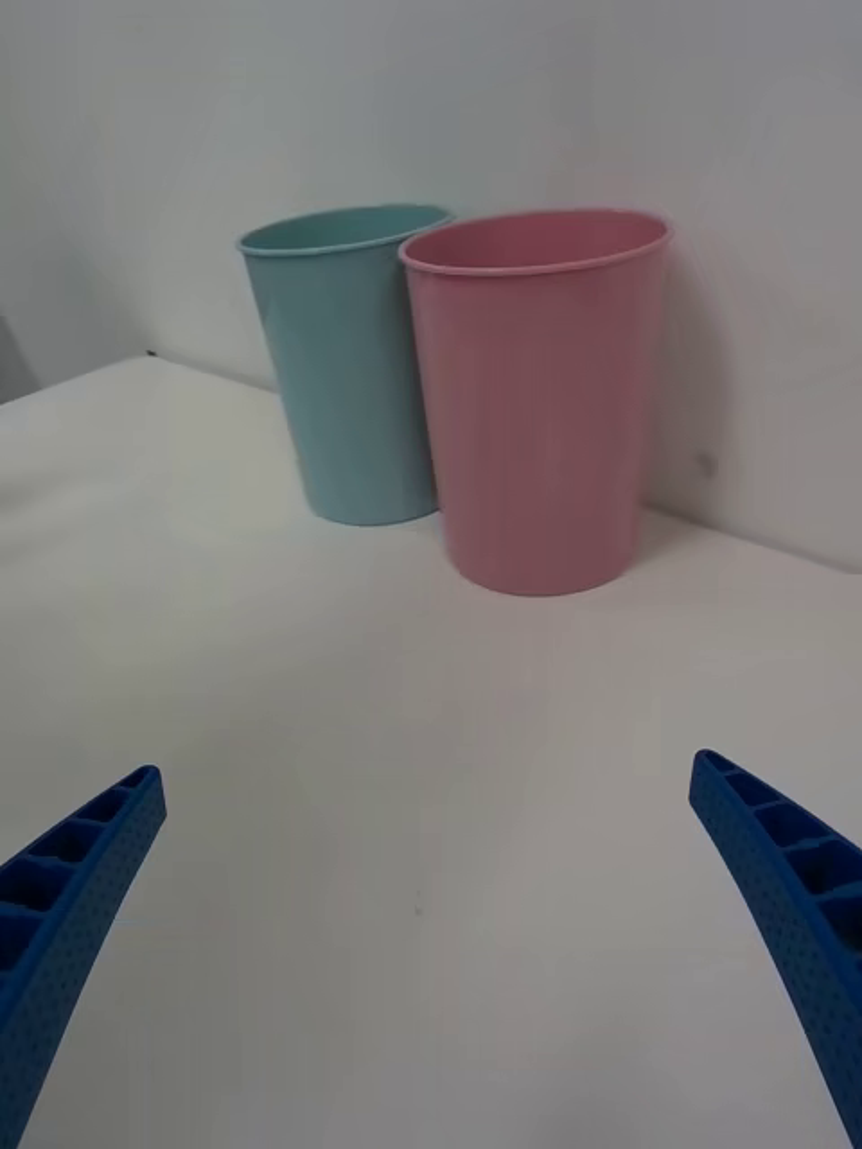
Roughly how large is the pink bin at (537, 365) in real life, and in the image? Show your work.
Physical size ≈ 26.5 cm
Edges: (535, 212), (535, 593)
Size in pixels = 593 - 212 = 381 px
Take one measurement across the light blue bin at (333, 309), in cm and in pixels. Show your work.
Physical size ≈ 26.2 cm
Edges: (343, 210), (343, 521)
Size in pixels = 521 - 210 = 311 px
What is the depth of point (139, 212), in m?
0.893
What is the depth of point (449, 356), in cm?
42.2
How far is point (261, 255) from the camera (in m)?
0.482
